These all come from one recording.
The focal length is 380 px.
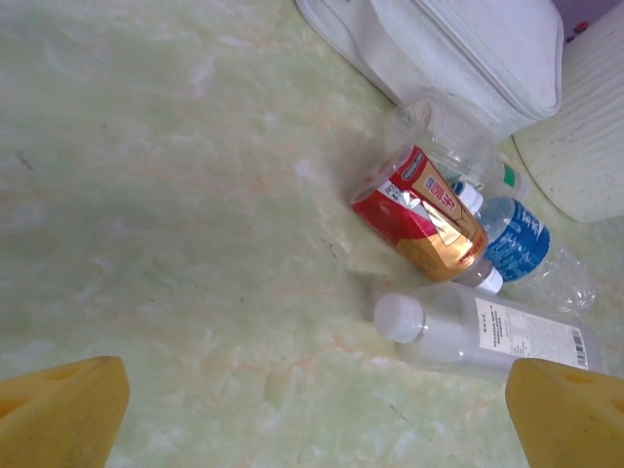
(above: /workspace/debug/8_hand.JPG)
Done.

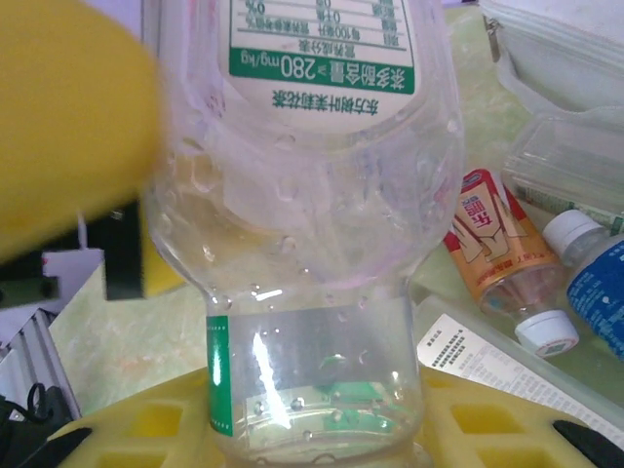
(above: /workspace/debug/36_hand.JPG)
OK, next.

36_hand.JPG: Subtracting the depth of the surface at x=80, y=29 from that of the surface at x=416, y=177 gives 4 cm.
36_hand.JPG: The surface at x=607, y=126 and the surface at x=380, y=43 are 26 cm apart.
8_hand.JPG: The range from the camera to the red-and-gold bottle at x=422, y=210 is 26 cm.
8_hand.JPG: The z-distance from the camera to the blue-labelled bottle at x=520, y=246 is 31 cm.
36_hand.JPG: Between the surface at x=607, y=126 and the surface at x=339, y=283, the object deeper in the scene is the surface at x=607, y=126.
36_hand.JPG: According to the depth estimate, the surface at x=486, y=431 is 7 cm from the camera.
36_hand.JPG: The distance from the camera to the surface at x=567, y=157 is 25 cm.
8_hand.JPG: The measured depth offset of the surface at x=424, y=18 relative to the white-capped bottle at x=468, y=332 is 6 cm.
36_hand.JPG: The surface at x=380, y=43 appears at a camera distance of 7 cm.
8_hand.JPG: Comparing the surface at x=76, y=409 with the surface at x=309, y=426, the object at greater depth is the surface at x=309, y=426.
